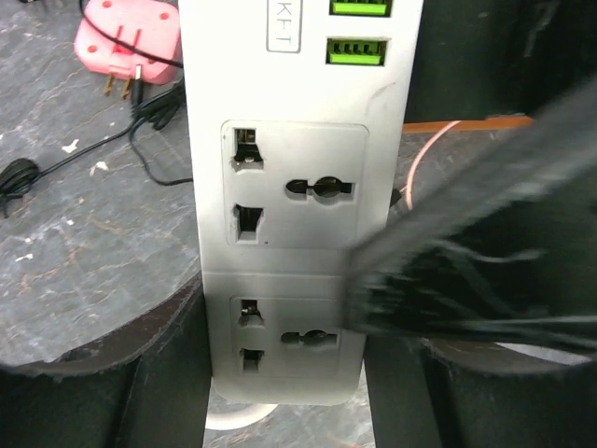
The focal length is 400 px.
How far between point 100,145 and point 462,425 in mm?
269

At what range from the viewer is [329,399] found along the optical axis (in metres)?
0.14

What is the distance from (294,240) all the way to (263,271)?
0.51 inches

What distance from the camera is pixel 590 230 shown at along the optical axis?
0.159ft

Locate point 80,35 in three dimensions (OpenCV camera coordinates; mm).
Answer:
(-146, -126, 267)

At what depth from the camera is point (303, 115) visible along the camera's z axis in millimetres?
91

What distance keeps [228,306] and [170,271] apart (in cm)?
15.2

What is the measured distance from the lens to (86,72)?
0.28 meters

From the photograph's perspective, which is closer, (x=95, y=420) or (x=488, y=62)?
(x=95, y=420)

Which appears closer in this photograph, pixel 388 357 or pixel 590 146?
pixel 590 146

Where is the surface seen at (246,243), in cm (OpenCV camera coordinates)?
(-1.4, 0.5, 10.7)

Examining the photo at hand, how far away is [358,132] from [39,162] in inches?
9.91

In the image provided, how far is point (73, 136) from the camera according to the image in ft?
0.88

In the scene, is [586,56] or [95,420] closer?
[95,420]

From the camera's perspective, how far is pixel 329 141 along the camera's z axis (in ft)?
0.31

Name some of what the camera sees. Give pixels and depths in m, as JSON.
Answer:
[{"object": "white power strip", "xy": [294, 187], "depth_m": 0.103}, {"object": "pink adapter", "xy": [126, 33], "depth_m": 0.270}]

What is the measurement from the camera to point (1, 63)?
0.899ft

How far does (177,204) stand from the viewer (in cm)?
26.6
